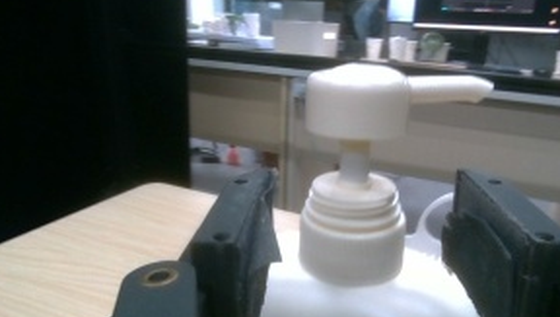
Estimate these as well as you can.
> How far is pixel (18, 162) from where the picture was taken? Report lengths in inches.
53.7 inches, roughly.
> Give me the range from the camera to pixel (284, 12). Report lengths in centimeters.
About 497.6 centimeters from the camera.
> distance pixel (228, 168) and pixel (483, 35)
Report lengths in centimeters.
Somewhere around 158.5 centimeters.
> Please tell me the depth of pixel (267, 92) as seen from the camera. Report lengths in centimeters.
About 183.0 centimeters.
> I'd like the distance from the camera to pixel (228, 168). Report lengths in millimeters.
About 2631 millimeters from the camera.
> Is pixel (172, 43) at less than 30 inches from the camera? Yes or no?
No.
